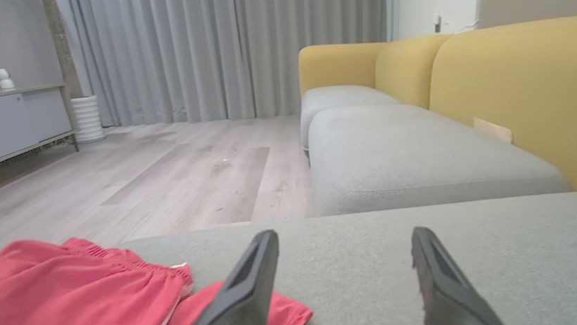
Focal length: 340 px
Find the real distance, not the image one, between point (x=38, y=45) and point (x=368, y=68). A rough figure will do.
2.7 m.
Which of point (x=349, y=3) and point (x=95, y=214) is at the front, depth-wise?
Point (x=95, y=214).
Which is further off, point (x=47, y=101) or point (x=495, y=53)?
Point (x=47, y=101).
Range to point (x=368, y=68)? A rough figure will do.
2.9 m.
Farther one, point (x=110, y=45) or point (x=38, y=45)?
Point (x=110, y=45).
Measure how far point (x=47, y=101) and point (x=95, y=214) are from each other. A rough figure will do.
1.5 m.
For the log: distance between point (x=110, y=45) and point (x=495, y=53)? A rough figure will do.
3.8 m.
